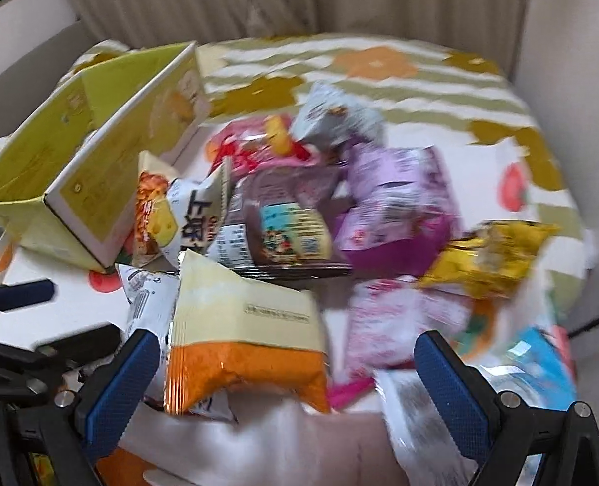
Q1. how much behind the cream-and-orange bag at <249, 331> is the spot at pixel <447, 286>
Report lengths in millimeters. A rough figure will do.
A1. 37 millimeters.

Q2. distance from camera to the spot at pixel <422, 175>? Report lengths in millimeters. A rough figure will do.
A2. 215 millimeters.

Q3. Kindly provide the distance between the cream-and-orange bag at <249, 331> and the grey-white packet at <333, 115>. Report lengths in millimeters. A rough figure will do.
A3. 213 millimeters.

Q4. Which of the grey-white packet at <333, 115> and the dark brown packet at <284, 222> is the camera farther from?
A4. The grey-white packet.

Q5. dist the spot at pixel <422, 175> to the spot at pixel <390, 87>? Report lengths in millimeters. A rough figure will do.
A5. 704 millimeters.

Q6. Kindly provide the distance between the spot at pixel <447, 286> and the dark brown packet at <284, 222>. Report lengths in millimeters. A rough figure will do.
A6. 124 millimeters.

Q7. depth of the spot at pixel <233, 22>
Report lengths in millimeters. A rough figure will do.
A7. 1170 millimeters.

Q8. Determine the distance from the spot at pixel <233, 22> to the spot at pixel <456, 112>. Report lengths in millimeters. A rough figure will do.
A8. 1144 millimeters.

